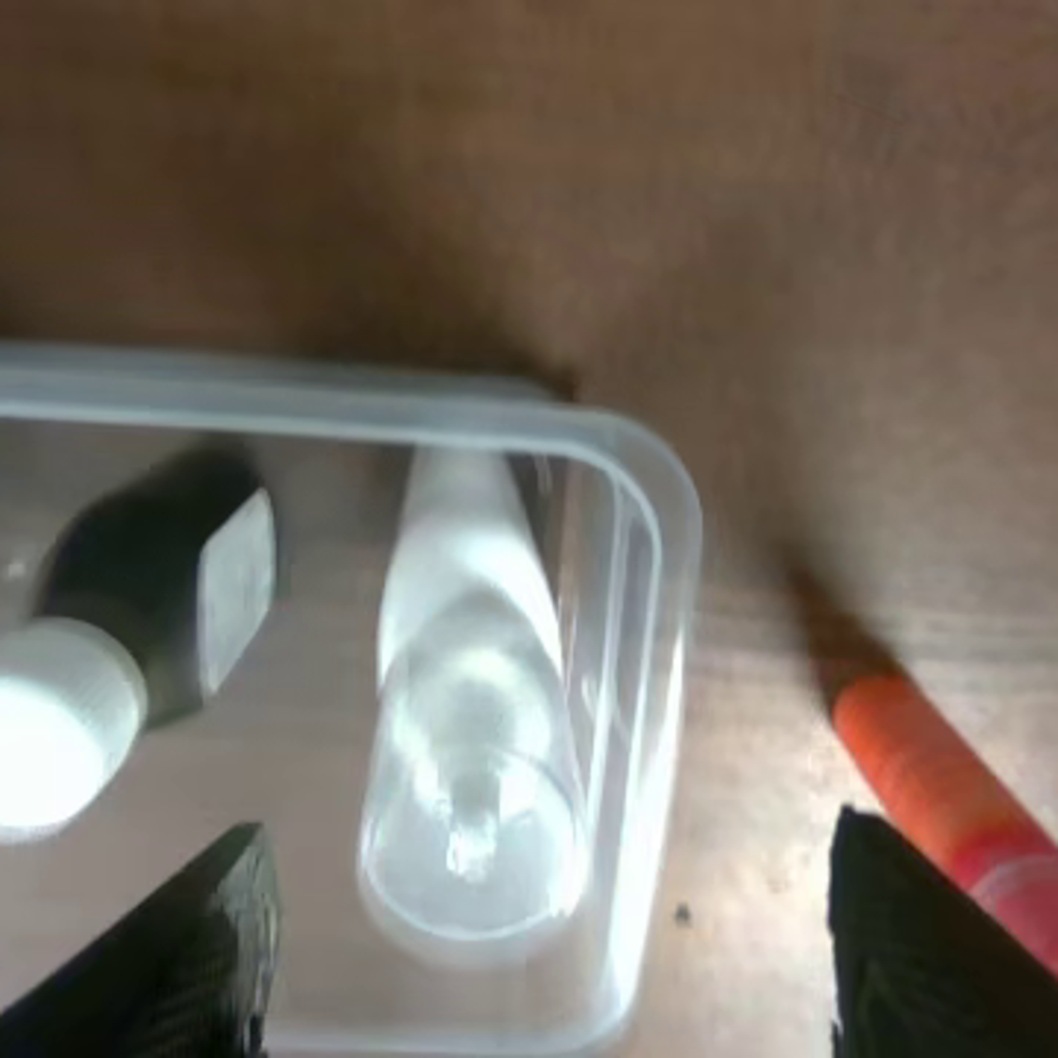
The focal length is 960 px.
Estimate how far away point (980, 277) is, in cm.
24.8
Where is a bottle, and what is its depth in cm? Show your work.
Position in the image: (124, 648)
Opposite edges: (37, 594), (187, 713)
Span in the image = √((187 − 37)² + (713 − 594)²) = 191 px
Physical span ≈ 3.6 cm
Distance from the camera = focal length × physical span / span in the image = 960 × 3.6 / 191 = 18.1 cm
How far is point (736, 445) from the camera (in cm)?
25.9
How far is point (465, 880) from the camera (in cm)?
12.4
